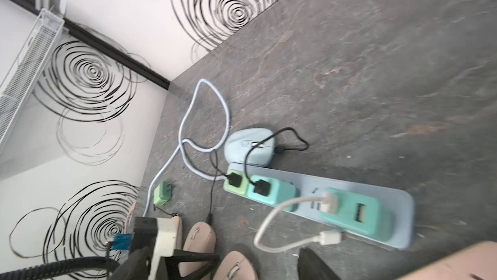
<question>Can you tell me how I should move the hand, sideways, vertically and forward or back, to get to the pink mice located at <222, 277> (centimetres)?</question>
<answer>left: 0.2, down: 18.6, forward: 10.8</answer>
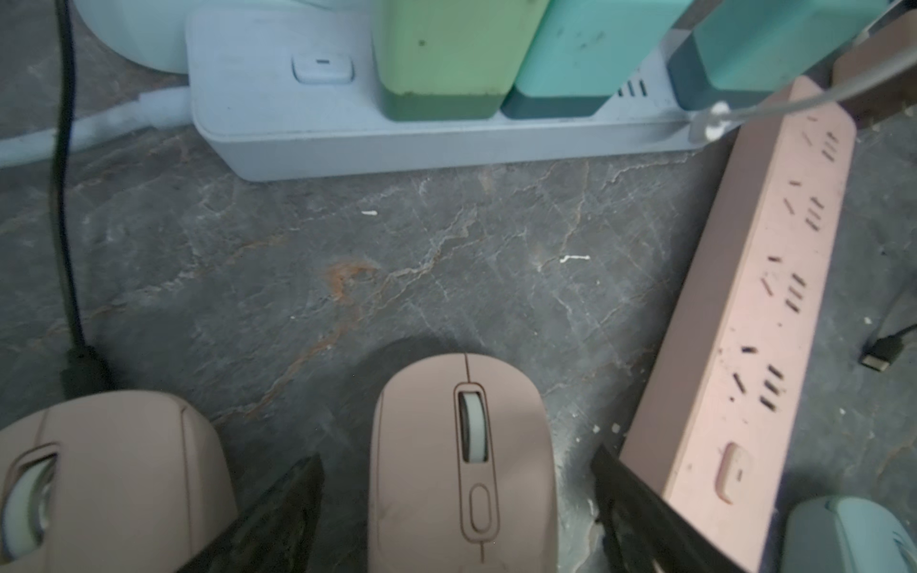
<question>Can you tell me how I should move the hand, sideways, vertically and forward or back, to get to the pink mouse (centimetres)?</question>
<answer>right: 0.2, up: 0.6, back: 0.2</answer>
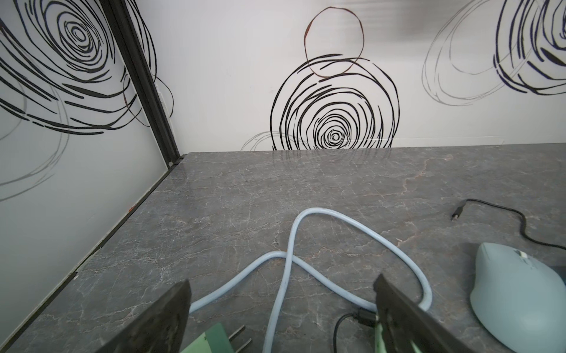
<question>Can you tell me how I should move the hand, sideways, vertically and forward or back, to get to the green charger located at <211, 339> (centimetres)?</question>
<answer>left: 5.7, down: 9.6, forward: 2.7</answer>
